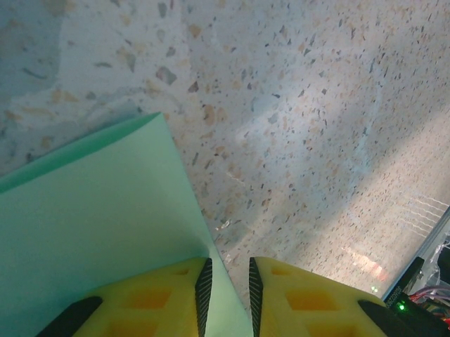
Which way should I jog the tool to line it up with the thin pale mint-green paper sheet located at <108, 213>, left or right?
Easy: left.
